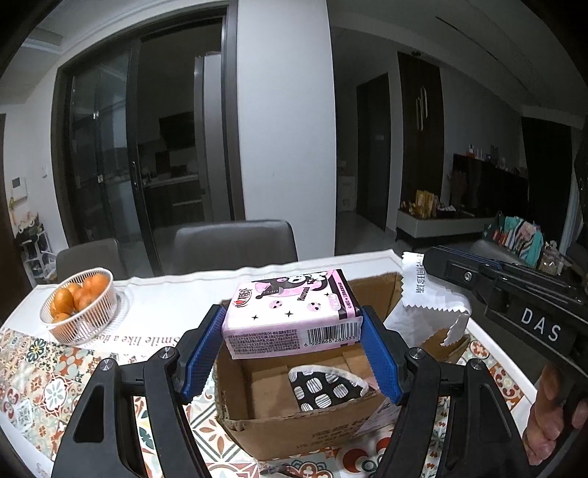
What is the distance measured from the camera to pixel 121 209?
1.309 meters

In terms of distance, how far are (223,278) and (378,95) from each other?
301.7 centimetres

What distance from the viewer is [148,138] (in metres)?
2.680

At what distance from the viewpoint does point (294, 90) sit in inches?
43.42

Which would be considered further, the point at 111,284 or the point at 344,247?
the point at 344,247

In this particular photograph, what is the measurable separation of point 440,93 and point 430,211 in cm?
156.2

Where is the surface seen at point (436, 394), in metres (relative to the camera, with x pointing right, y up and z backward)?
(0.045, -0.044, -0.048)

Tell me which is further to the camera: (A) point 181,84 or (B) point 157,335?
(A) point 181,84

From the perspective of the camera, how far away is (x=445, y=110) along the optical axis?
190.5 cm

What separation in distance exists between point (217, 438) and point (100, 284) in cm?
45.9

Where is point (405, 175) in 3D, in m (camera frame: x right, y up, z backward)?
(1.281, 0.838, -2.216)

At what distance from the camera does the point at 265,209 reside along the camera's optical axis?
54.59 inches

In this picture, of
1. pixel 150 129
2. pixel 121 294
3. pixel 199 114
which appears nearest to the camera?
pixel 121 294

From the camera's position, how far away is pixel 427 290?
0.414ft

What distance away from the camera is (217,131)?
4.105 feet

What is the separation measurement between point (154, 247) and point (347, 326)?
5.618 feet

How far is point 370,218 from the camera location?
10.490ft
